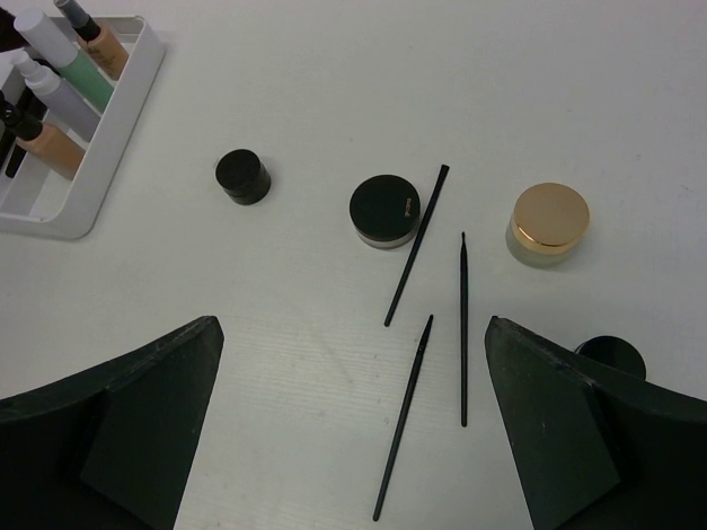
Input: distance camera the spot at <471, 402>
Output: about 34.2 centimeters
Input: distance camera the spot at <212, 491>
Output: about 34.7 centimeters
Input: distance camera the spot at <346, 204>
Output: about 42.0 centimeters
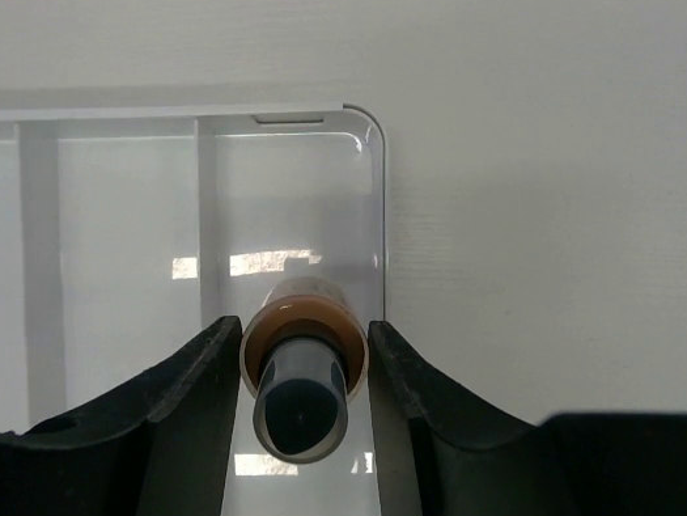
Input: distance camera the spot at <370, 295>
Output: about 25.4 centimeters
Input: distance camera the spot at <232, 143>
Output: about 25.1 centimeters
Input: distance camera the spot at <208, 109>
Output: about 22.1 centimeters
